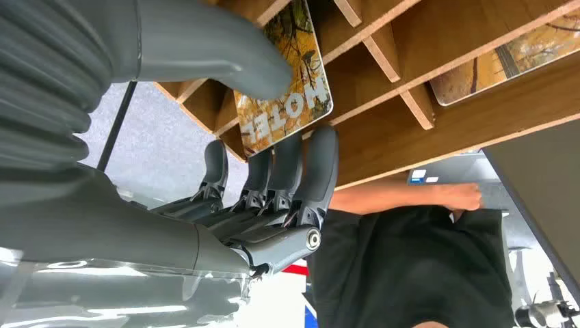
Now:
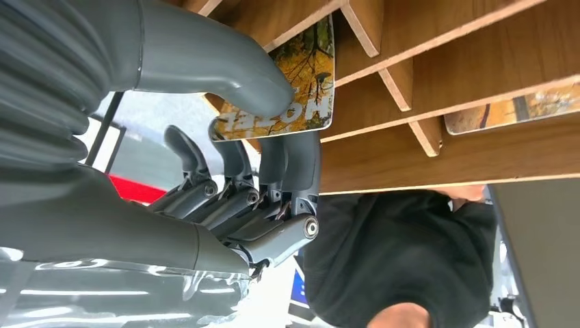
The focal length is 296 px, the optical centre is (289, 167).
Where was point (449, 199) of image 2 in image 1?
[449, 212]
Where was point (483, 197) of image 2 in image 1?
[480, 206]
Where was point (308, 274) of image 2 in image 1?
[320, 306]
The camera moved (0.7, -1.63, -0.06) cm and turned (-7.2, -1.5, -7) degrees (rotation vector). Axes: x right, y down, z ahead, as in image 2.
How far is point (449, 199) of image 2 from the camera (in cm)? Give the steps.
Match in image 1: (449, 212)
Lens distortion: small
Corrected for the turn = (449, 212) rotated by (7.2, 1.5, 7) degrees = (452, 194)
Disparity in y = 194 - 199 = -5 px, too small to triangulate
Depth by eye ~ 70.6 cm
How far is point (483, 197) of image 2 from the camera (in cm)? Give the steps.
Match in image 1: (480, 206)
Lens distortion: small
Corrected for the turn = (480, 206) rotated by (7.2, 1.5, 7) degrees = (484, 192)
Disparity in y = 192 - 197 = -5 px, too small to triangulate
Depth by eye ~ 66.0 cm
